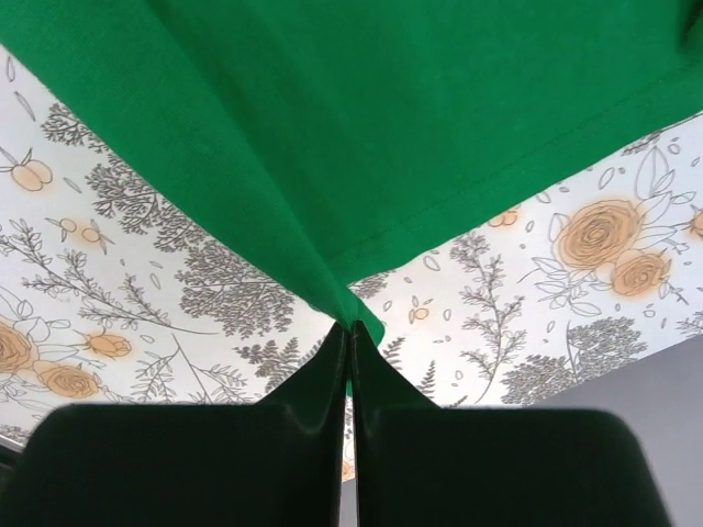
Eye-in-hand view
**In the actual world, the point at column 390, row 382 is how far from the point at column 67, row 332 in cm? Just the number.**
19.5

**In the actual world, the point at column 500, row 368 is how far from the point at column 167, row 227 in cm? Just the number.**
20.0

**In the actual world, the point at column 677, row 51 is how far from the point at column 151, row 335 in cm? Just the number.**
25.7

**Which is nearer in depth, the point at column 167, row 227 or the point at column 67, row 332?**
point at column 167, row 227

**Estimate the camera's range to the point at column 151, row 335. Answer in cm. Just the number.**
21.9

